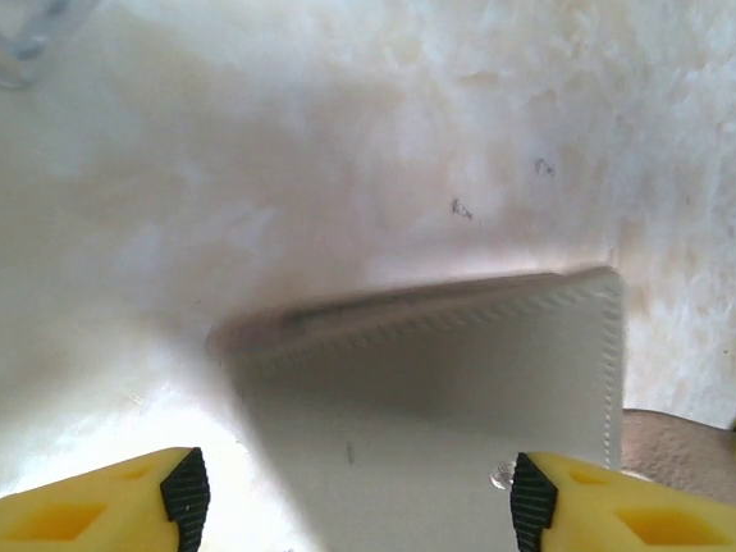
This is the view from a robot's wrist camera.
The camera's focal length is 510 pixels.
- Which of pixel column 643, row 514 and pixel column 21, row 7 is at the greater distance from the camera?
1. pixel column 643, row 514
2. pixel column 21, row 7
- 2
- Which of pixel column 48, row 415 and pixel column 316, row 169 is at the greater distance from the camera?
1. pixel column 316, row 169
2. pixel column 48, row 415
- 1
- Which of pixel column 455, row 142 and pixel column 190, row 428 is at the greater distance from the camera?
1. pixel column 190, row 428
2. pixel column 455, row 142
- 2
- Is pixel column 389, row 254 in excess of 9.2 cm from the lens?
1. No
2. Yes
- 2
